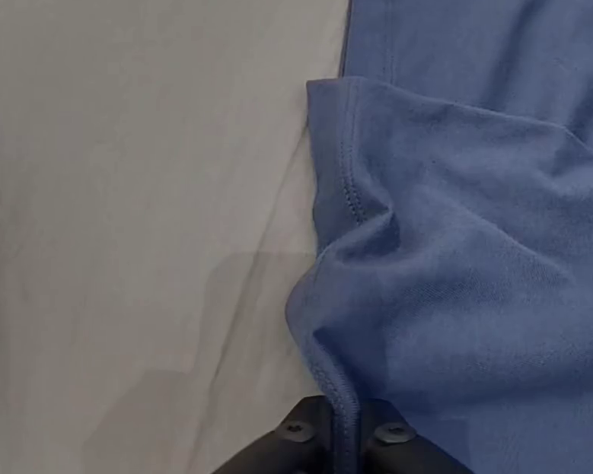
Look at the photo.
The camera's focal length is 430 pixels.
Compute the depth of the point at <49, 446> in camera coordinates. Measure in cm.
approximately 12.6 cm
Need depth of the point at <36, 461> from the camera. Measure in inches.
approximately 4.9 in
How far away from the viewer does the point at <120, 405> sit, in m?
approximately 0.128 m
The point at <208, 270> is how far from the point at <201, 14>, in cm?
approximately 12.0 cm
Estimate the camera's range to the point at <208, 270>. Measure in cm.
approximately 14.2 cm
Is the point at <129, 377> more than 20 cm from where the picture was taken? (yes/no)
no
